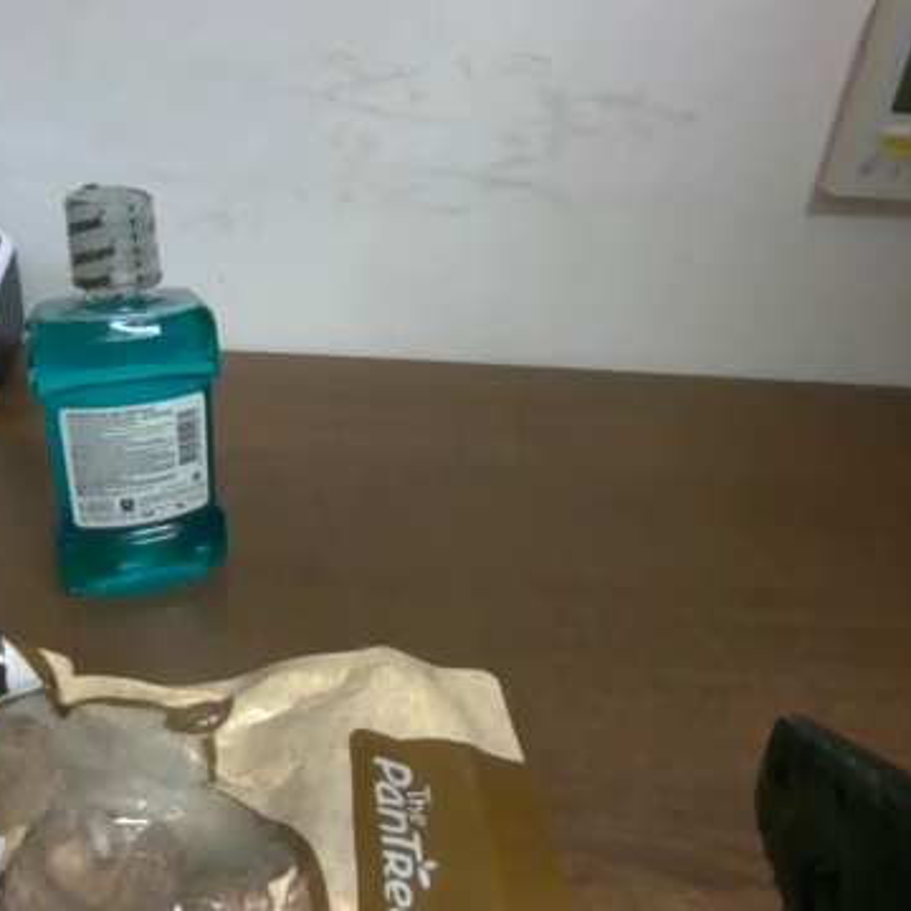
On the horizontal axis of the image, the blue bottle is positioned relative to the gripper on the left.
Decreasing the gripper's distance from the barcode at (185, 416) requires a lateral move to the left.
